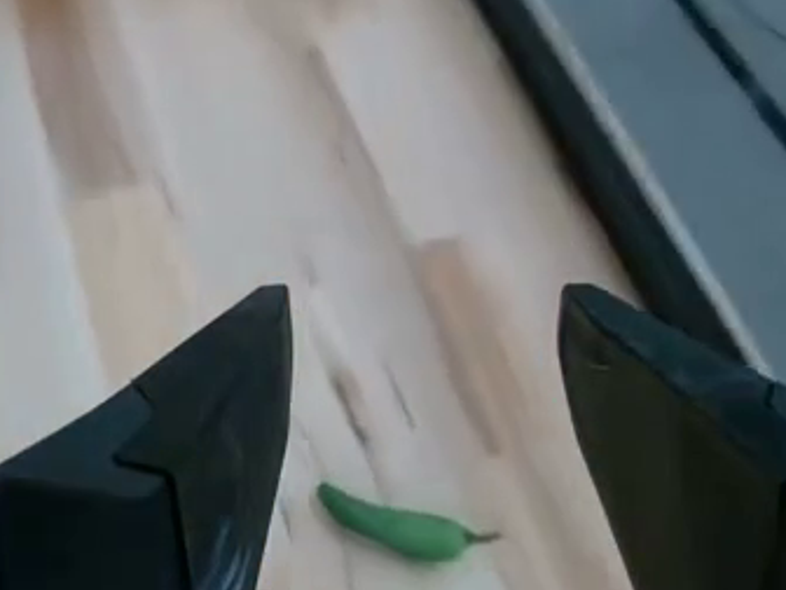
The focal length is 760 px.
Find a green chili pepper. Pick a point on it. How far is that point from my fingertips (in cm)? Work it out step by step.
Where the fingertips would meet: at (430, 321), depth ≈ 10.9 cm
Green chili pepper: at (422, 537), depth ≈ 25.5 cm
Ahead = object depth − fingertip depth = 25.5 − 10.9 = 14.6 cm
Right of the fingertips ≈ 1.1 cm
Down from the fingertips ≈ 9.8 cm
Total distance = √(ahead² + right² + down²) = √(14.6² + 1.1² + 9.8²) = 17.6 cm
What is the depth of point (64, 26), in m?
0.335
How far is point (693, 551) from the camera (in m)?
0.071
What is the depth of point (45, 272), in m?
0.279
